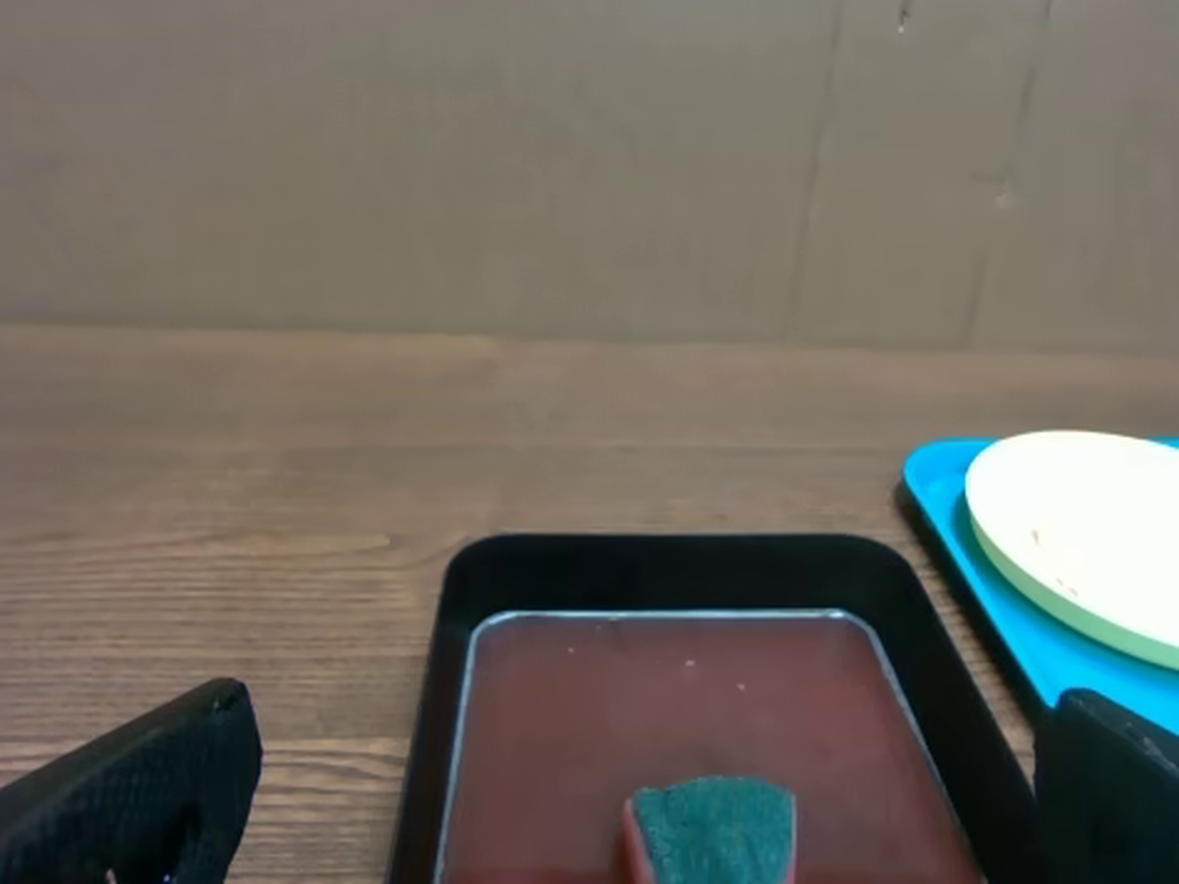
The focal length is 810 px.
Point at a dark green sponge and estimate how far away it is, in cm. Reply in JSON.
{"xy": [711, 830], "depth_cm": 23.5}
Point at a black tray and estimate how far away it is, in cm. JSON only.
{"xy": [512, 572], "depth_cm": 33.4}
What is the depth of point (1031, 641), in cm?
35.2
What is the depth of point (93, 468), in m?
0.430
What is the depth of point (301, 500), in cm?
41.6
